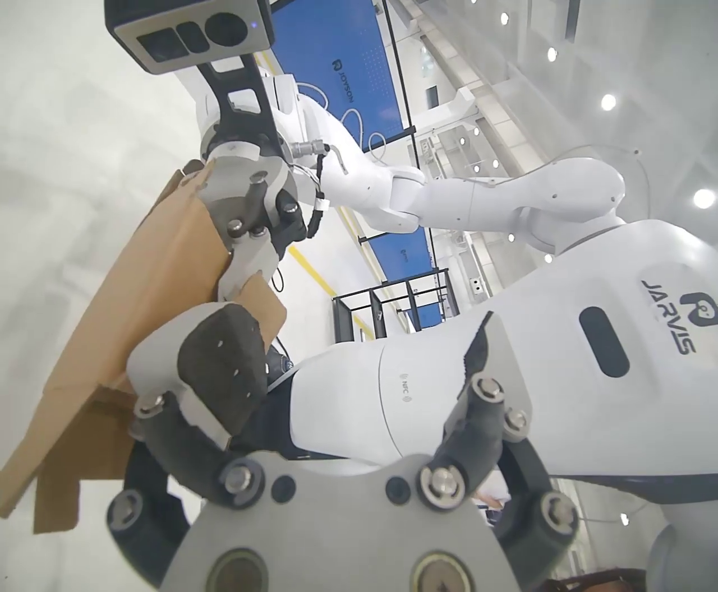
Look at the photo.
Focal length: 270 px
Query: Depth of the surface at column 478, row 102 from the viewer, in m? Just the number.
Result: 4.713
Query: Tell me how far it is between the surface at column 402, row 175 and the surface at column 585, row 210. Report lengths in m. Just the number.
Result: 0.258
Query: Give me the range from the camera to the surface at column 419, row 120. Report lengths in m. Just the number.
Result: 4.966
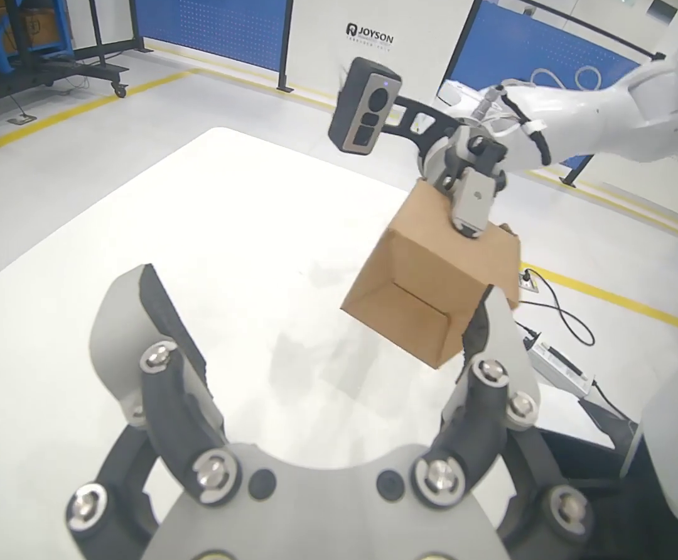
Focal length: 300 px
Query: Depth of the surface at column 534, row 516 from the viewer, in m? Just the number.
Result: 0.065
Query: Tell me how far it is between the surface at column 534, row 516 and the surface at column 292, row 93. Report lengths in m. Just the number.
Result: 3.367
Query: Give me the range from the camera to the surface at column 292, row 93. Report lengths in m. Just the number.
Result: 2.828
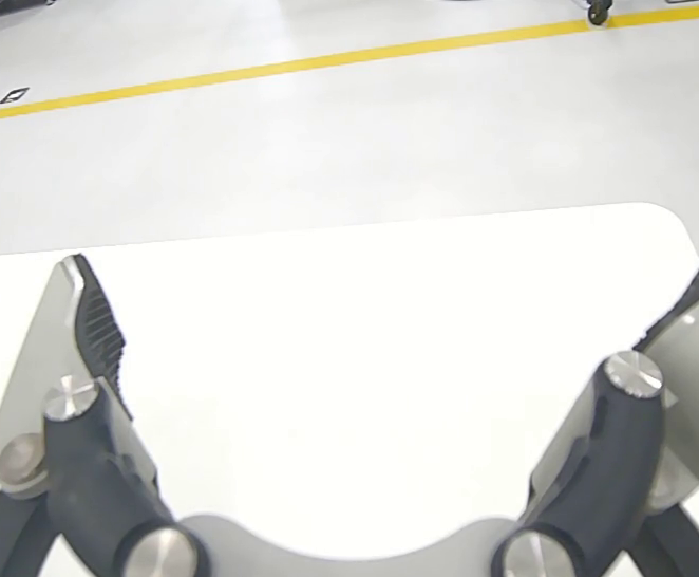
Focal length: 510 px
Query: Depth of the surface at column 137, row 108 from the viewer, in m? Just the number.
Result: 1.987
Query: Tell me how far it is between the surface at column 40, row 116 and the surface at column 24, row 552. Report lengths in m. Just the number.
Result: 2.552
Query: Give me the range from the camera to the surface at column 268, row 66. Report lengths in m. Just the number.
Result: 1.980
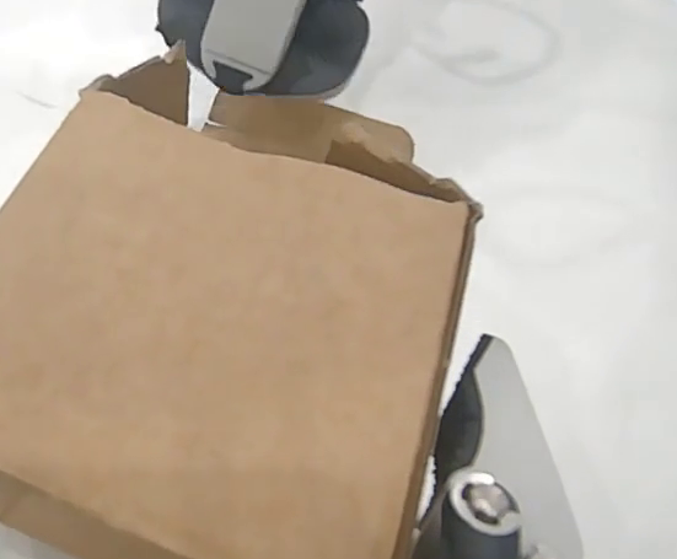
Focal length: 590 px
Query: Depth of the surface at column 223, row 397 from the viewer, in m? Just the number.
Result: 0.087
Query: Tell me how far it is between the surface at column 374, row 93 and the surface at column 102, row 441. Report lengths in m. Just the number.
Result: 0.218
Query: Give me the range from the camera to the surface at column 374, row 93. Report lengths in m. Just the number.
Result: 0.265
